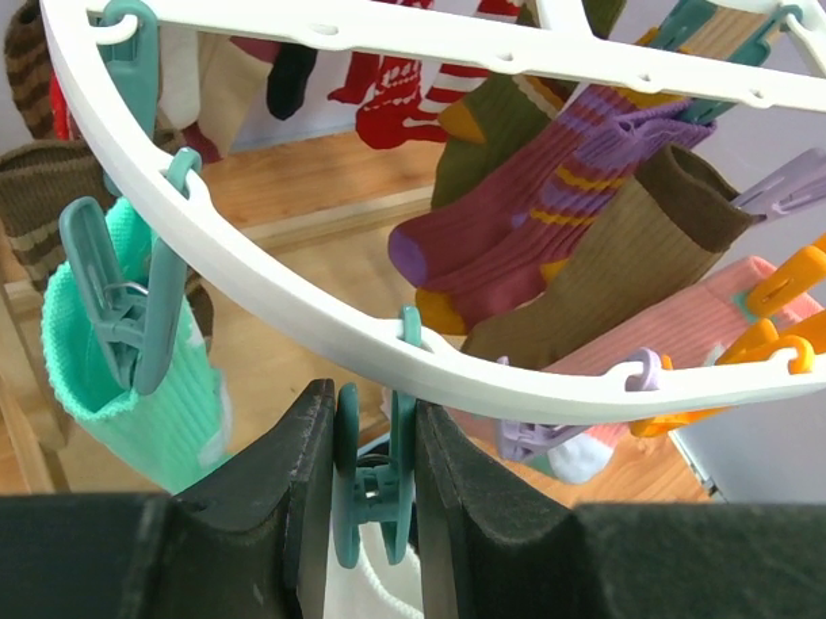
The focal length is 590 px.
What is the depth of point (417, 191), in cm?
74.5
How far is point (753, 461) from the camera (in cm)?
75.1
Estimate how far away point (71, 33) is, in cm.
13.5
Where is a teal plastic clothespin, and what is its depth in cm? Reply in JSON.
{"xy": [374, 484], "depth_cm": 14.1}
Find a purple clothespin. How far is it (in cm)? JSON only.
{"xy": [809, 179], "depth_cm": 26.9}
